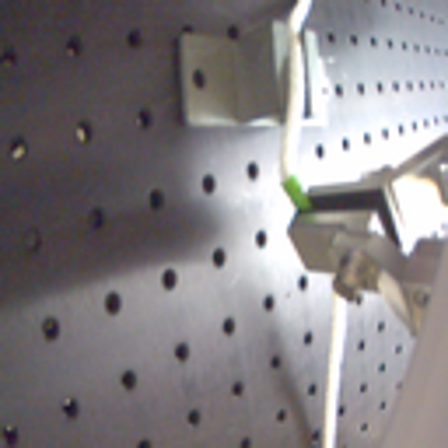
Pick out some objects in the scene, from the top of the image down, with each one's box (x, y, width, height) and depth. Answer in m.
1. metal pegboard: [0, 0, 448, 448], 0.144 m
2. white cable: [280, 0, 32, 182], 0.138 m
3. white metal bracket: [182, 21, 147, 105], 0.155 m

